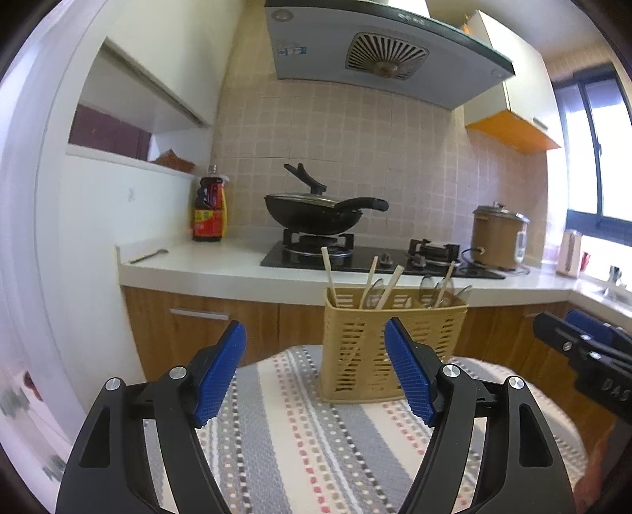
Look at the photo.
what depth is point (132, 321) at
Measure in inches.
Approximately 18.6 in.
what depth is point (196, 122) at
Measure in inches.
Approximately 31.7 in.
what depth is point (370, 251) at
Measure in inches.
Approximately 33.7 in.
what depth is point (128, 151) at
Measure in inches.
Approximately 34.7 in.
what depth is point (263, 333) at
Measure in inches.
Approximately 19.4 in.
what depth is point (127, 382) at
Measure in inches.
Approximately 17.0 in.
